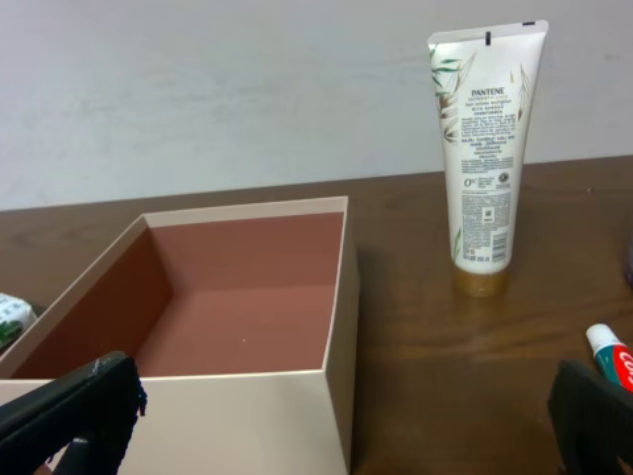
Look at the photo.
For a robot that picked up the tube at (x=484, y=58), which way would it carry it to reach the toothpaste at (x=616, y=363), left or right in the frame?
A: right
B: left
A

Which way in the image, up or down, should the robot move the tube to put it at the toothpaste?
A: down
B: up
A

